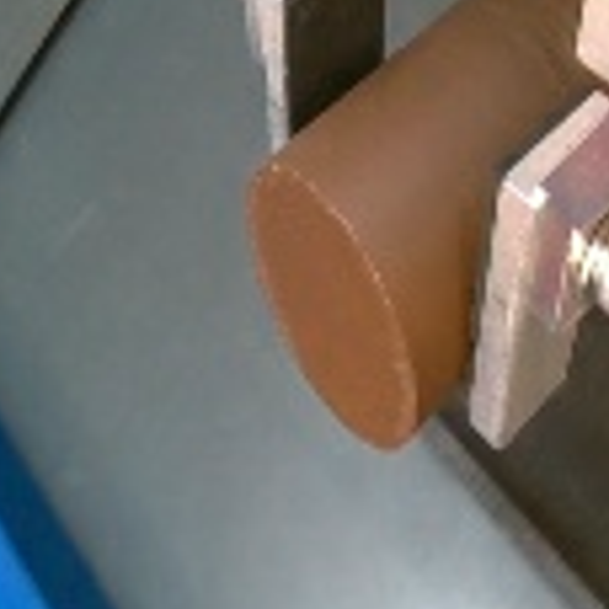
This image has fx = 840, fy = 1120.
Pixel <606, 194> vs pixel <275, 50>, which is nearer the lens?
Of pixel <606, 194> and pixel <275, 50>, the camera is closer to pixel <606, 194>.

Between pixel <339, 194> and pixel <211, 333>, what's closest to the camera?
Measured from the camera, the closer of pixel <339, 194> and pixel <211, 333> is pixel <339, 194>.

Tell me how far into the scene pixel <34, 29> sits, measured from the camera.
The distance between the lens and pixel <34, 29> is 445 mm.

